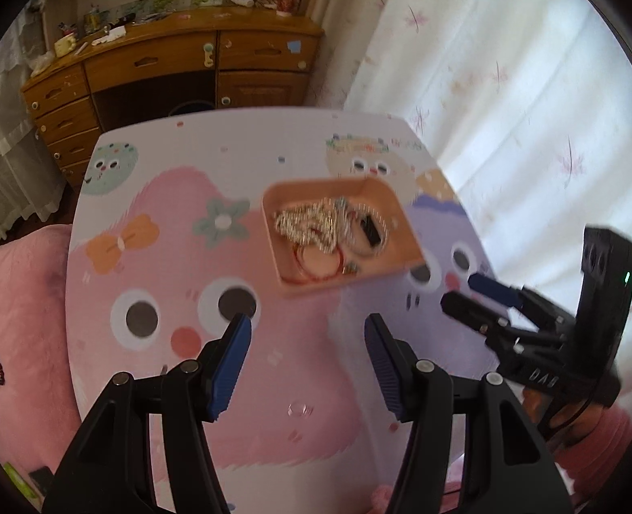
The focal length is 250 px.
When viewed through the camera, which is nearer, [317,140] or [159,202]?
[159,202]

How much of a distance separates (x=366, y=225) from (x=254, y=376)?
231 mm

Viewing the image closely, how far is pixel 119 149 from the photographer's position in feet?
0.96

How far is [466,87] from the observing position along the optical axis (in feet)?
1.06

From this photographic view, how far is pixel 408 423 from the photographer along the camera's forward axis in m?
0.24

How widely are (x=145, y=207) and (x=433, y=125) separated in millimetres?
559

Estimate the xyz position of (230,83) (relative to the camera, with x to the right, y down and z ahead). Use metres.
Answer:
(-0.306, -0.623, 0.699)

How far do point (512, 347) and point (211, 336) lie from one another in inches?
10.14

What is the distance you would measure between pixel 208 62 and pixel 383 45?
58.5 cm

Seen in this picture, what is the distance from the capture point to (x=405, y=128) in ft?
1.64

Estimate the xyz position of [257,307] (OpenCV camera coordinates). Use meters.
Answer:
(-0.063, 0.054, 0.261)

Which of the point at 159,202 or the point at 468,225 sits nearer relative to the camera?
the point at 159,202

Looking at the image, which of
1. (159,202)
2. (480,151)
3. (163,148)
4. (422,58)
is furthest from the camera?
(422,58)

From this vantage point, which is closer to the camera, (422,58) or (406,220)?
(406,220)

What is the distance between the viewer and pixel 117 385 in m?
0.06

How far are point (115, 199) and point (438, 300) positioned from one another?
1.599ft

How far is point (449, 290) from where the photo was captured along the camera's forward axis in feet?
1.11

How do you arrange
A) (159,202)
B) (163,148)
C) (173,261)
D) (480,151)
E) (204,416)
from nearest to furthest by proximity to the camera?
1. (204,416)
2. (173,261)
3. (159,202)
4. (163,148)
5. (480,151)

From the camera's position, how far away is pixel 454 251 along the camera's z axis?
1.226 feet

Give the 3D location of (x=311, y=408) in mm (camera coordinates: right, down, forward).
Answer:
(-4, 161, 229)

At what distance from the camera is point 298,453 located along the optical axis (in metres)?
0.20

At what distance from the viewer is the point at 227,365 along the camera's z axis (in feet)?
0.27

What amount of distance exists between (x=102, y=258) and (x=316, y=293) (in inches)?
10.93
